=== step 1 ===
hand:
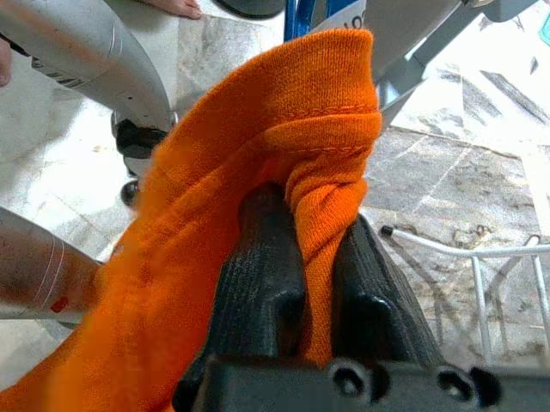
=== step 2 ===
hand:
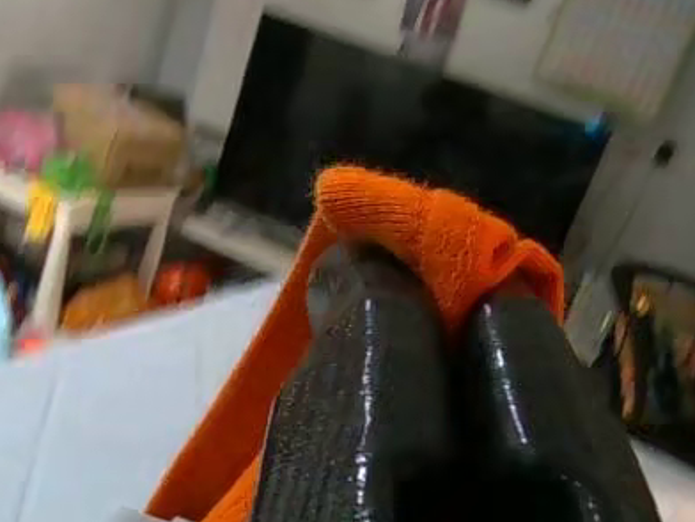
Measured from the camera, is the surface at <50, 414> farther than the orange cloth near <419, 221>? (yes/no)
Yes.
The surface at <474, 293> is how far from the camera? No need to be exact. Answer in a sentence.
The picture puts the surface at <474, 293> at a depth of 8 centimeters.
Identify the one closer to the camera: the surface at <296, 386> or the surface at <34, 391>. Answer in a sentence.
The nearer to the camera, of the surface at <296, 386> and the surface at <34, 391>, is the surface at <296, 386>.
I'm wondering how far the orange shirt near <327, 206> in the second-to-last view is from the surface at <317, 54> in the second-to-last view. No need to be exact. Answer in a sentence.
The estimated distance from the orange shirt near <327, 206> in the second-to-last view to the surface at <317, 54> in the second-to-last view is 3 centimeters.
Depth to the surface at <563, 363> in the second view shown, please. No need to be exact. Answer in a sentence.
By my estimate, the surface at <563, 363> in the second view shown is 7 centimeters from the camera.
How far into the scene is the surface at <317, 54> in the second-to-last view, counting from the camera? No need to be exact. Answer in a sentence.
The z-distance from the camera to the surface at <317, 54> in the second-to-last view is 7 centimeters.
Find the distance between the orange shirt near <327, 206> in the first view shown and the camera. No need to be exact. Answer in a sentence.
The orange shirt near <327, 206> in the first view shown lies at roughly 7 centimeters from the camera.
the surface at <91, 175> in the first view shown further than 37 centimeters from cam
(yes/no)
Yes.
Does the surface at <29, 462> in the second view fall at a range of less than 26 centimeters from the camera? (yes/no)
No.
